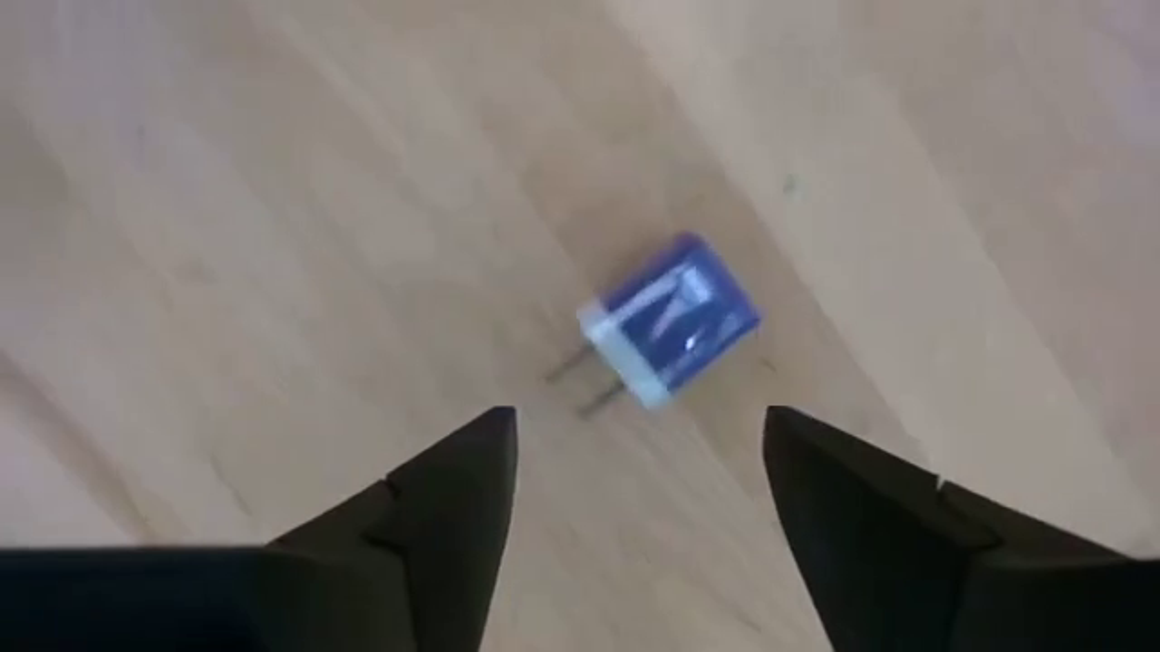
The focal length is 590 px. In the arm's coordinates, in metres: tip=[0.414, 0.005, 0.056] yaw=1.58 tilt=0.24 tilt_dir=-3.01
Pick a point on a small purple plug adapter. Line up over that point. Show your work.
Small purple plug adapter: pixel (667, 334)
Spot straight below the gripper: (631, 382)
Gap right in the picture ≈ 0.008 m
Gap up in the picture ≈ 0.013 m
Picture right, in the arm's axes = (cos(yaw), sin(yaw)) = (cos(1.58), sin(1.58)) = (-0.009, 1.000)
Picture up, in the arm's axes = (-sin(yaw), cos(yaw)) = (-1.000, -0.009)
Move = gap right × picture right + gap up × picture up = 0.008 × (-0.009, 1.000) + 0.013 × (-1.000, -0.009) = (-0.013, 0.008) m
New position = tip + move = (0.414, 0.005) + (-0.013, 0.008) = (0.401, 0.013) m
Length of the move = √((-0.013)² + 0.008²) = 0.015 m
Already lined up (within 0.02 m)? 0.015 < 0.02, so yes
